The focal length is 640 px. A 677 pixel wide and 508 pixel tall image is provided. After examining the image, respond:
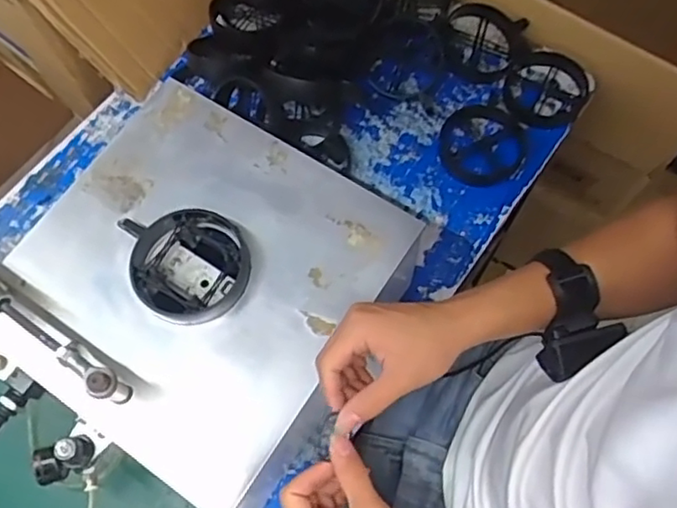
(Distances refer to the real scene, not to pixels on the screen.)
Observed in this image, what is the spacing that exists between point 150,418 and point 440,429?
11.14 inches

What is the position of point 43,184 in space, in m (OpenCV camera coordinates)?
(-0.359, -0.085, 0.773)

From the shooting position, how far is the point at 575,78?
2.706 ft

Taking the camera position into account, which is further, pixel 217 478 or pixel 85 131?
pixel 85 131

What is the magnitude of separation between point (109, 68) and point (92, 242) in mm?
301

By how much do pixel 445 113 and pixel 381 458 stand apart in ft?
1.405

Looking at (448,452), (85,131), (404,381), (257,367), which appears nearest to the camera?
(404,381)

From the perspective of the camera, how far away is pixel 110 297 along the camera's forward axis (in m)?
0.562

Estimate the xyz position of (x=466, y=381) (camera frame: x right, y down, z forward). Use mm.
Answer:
(129, 129, 641)

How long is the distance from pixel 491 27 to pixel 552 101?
13.0 centimetres

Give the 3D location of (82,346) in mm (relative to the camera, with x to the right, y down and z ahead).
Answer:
(-218, 79, 541)

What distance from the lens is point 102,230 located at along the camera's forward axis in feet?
1.915

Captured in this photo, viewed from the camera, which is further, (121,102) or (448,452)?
(121,102)

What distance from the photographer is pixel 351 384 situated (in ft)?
1.641

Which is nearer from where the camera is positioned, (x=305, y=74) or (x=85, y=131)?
(x=305, y=74)

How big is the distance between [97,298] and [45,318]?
0.046 meters

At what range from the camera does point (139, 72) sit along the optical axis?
2.658 ft

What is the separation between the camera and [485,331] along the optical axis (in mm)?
485

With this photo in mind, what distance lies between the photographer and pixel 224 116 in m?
0.618

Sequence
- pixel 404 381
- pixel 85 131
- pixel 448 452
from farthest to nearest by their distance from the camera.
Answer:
1. pixel 85 131
2. pixel 448 452
3. pixel 404 381

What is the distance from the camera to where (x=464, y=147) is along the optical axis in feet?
2.545

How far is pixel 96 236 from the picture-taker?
583mm

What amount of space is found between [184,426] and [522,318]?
0.939ft
